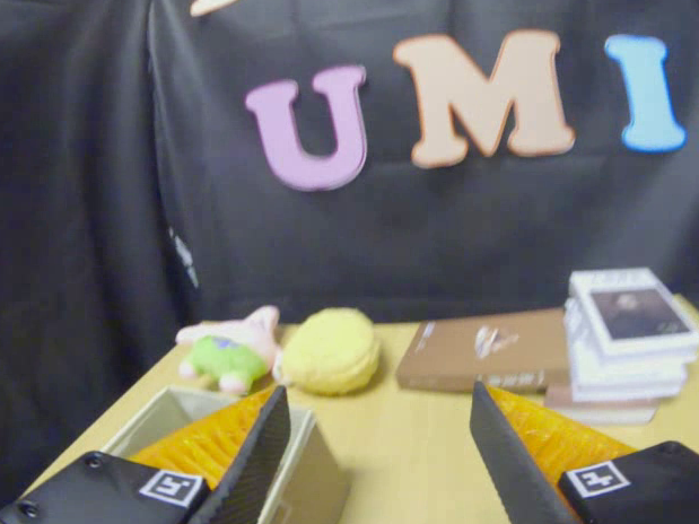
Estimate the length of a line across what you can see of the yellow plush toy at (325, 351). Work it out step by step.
Real span ≈ 15.2 cm
Opposite edges: (281, 351), (379, 351)
Span in pixels = 379 - 281 = 98 px
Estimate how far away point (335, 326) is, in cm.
56.4
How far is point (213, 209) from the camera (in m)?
0.948
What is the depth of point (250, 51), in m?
0.804
